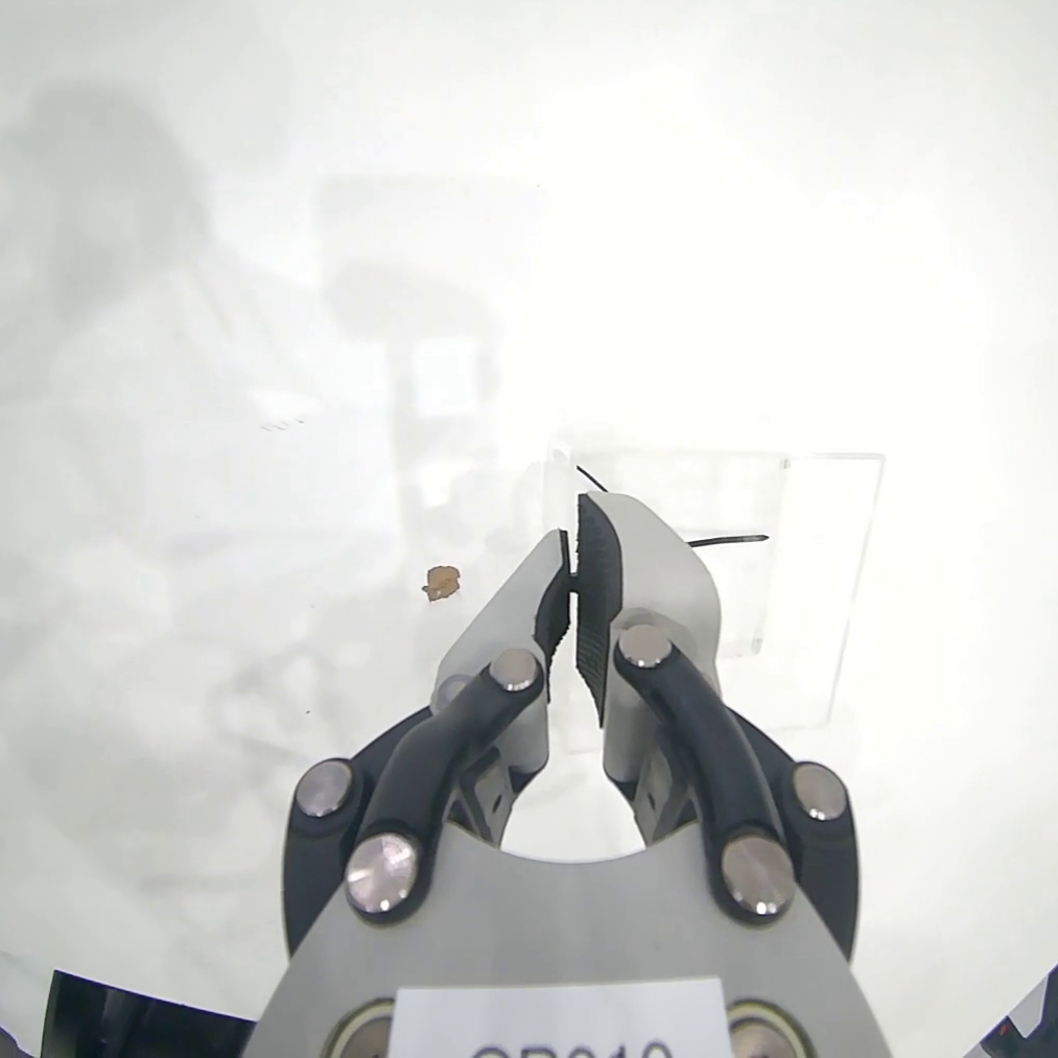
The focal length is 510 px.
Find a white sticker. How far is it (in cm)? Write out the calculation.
Pixel: (679, 1017)
Endpoints: (394, 1017), (726, 1017)
Size in the image = 726 - 394 = 332 px
Real size: about 3.4 cm
Depth = focal length * real size / size in the image = 510 * 3.4 / 332 = 5.2 cm
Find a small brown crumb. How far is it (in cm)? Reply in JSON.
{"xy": [443, 581], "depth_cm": 18.0}
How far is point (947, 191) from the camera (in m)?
0.176
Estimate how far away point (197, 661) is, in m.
0.172
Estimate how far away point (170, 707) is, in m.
0.175
